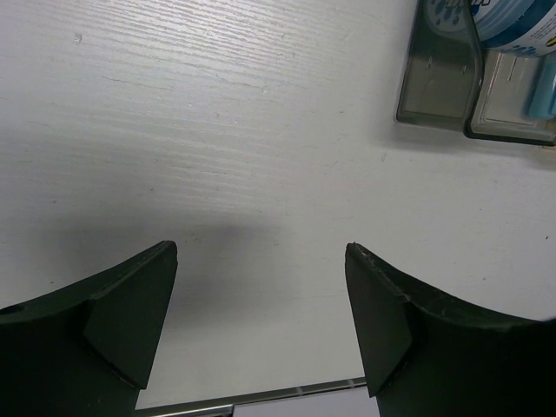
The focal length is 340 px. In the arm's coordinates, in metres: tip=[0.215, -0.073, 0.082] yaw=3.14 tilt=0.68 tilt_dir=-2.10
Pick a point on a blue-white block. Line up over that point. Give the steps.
Blue-white block: at (521, 26)
Going straight down, the gripper lands at: (220, 205)
Error right in the image ≈ 0.153 m
Error up in the image ≈ 0.099 m
Image right, in the arm's axes = (cos(yaw), sin(yaw)) = (cos(3.14), sin(3.14)) = (-1.000, 0.002)
Image up, in the arm's axes = (-sin(yaw), cos(yaw)) = (-0.002, -1.000)
Move = error right · image right + error up · image up = 0.153 · (-1.000, 0.002) + 0.099 · (-0.002, -1.000) = (-0.153, -0.099) m
Target = tip + move = (0.215, -0.073) + (-0.153, -0.099) = (0.062, -0.172) m
Length of the move = √((-0.153)² + (-0.099)²) = 0.182 m
Already lined up (within 0.02 m)? 0.182 ≥ 0.02, so no
